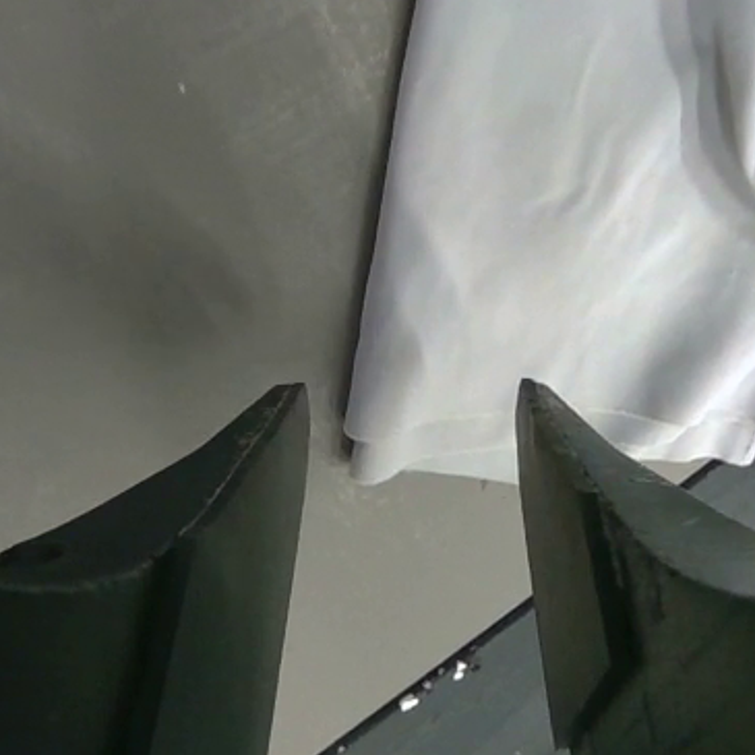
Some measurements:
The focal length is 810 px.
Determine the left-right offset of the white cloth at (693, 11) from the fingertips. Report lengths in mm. Best guess: 60 mm right.
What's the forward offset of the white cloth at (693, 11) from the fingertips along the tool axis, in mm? 76 mm along the approach axis.
